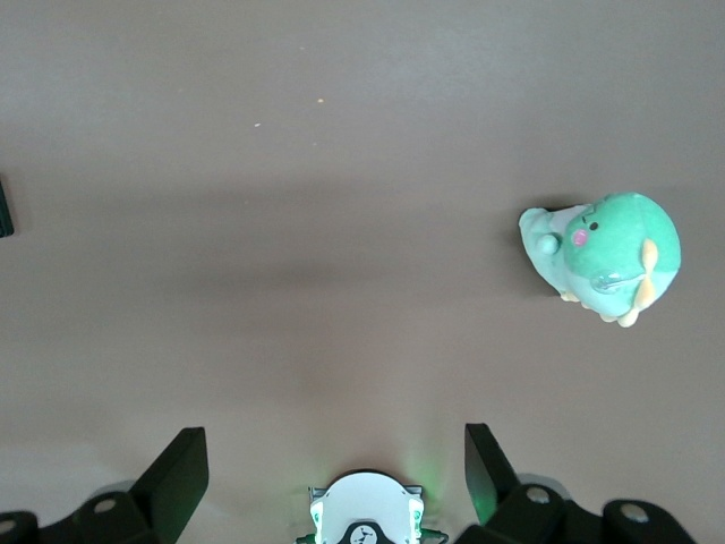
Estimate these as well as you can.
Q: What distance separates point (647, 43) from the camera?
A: Depth: 49 cm.
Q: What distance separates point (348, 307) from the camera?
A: Depth: 62 cm.
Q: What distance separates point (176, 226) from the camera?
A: Depth: 58 cm.
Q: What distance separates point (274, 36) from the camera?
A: Depth: 50 cm.
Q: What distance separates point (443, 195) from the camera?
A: Depth: 56 cm.
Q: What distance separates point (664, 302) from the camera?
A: Depth: 61 cm.
